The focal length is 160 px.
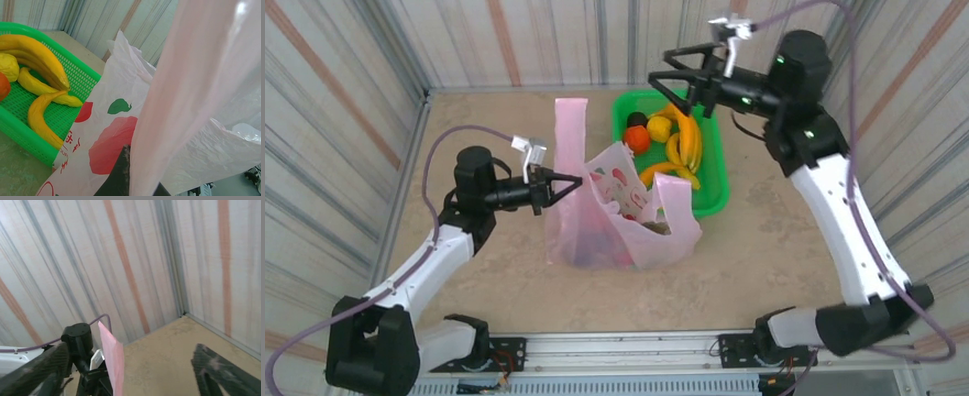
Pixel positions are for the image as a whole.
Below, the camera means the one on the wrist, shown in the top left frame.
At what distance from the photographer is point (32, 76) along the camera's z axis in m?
0.388

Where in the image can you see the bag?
(184, 90)

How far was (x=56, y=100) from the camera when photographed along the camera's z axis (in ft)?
1.292

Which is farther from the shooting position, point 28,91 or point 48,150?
point 28,91

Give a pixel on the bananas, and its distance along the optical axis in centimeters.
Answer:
(38,53), 36.5 centimeters

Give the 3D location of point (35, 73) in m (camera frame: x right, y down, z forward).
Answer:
(-0.259, -0.065, 0.438)

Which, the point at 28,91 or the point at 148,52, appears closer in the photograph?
the point at 28,91

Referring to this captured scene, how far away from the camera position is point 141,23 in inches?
27.94

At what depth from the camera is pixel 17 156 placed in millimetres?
282

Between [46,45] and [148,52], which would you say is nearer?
[46,45]

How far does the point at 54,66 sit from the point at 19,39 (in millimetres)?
95

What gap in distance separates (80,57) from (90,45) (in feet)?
0.592

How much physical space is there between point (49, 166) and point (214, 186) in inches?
20.62

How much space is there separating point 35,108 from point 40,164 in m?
0.112

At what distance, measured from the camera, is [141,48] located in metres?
0.750

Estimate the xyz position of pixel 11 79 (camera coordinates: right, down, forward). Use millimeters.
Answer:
(-267, -39, 359)

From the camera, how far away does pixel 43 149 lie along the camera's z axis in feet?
0.727

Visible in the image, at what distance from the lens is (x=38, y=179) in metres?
0.274

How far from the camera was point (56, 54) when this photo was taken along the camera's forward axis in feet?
1.456
